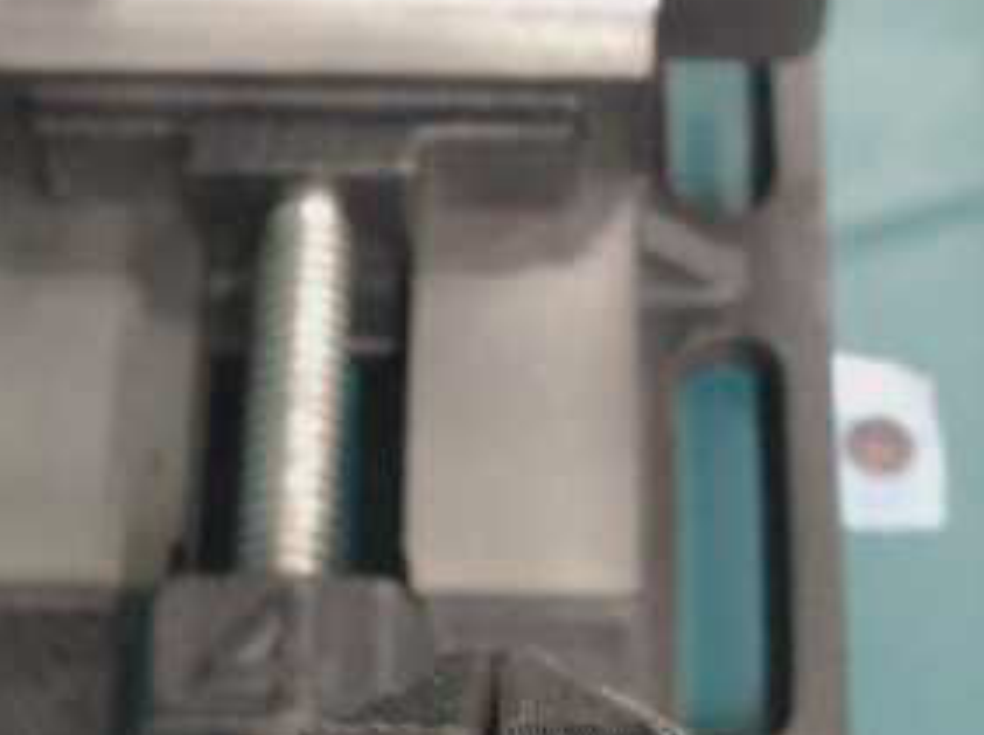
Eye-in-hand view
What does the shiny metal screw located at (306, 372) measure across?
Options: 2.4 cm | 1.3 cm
1.3 cm
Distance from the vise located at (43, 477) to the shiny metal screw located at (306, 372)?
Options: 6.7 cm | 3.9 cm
3.9 cm
